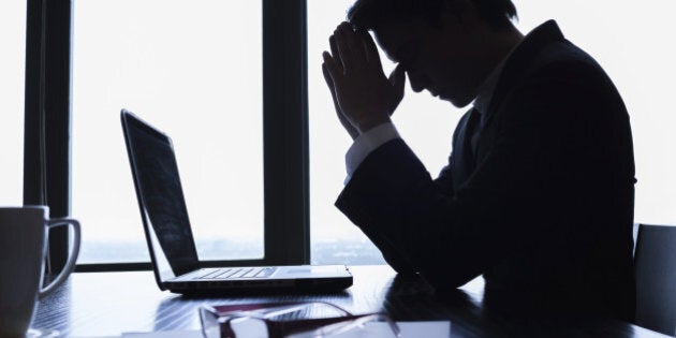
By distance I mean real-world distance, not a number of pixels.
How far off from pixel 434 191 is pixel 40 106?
1.71m

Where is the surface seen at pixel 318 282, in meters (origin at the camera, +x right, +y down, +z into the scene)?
(-0.03, 0.17, 0.81)

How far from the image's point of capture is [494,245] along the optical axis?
773mm

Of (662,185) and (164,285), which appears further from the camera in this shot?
(662,185)

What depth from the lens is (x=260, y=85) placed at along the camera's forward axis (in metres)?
2.02

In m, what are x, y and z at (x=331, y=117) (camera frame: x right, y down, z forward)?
(-0.03, -0.19, 2.03)

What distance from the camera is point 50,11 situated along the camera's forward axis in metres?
2.01

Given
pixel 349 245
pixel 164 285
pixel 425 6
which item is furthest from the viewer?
pixel 349 245

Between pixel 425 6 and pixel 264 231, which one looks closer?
pixel 425 6

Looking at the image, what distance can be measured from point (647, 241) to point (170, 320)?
2.60ft

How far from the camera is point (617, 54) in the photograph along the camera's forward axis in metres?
2.02

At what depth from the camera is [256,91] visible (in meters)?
2.02

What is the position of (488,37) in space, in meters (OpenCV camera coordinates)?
(0.31, -0.27, 1.13)

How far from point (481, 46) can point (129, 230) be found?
1423 mm

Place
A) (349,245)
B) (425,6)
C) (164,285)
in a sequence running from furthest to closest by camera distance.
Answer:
(349,245), (425,6), (164,285)

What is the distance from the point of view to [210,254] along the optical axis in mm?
1957

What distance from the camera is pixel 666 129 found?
2074mm

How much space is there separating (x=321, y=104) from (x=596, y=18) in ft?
3.52

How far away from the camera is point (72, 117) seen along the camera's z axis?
6.61 feet

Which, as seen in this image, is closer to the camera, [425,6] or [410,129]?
[425,6]

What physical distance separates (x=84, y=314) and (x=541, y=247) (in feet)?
2.14

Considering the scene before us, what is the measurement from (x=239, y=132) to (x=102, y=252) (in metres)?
0.66

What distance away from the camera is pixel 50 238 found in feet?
6.41
